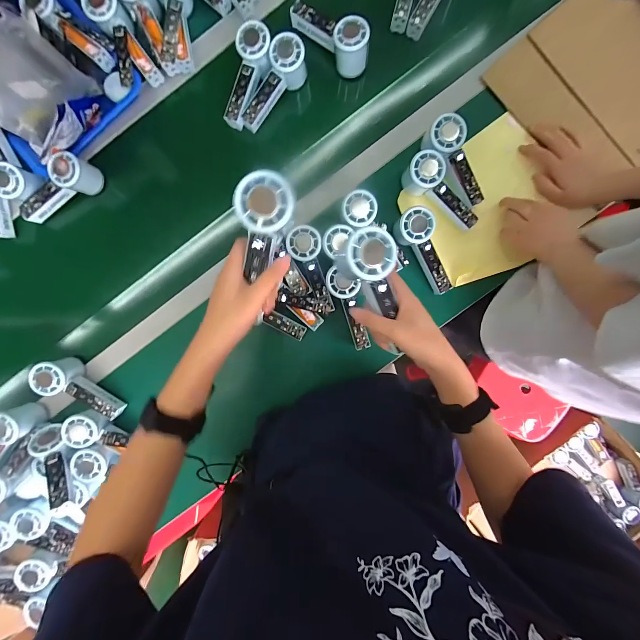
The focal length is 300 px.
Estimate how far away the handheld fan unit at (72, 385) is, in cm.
54.3
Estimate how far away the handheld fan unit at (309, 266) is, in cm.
50.5
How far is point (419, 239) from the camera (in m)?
0.483
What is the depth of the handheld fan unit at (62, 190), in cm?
53.2
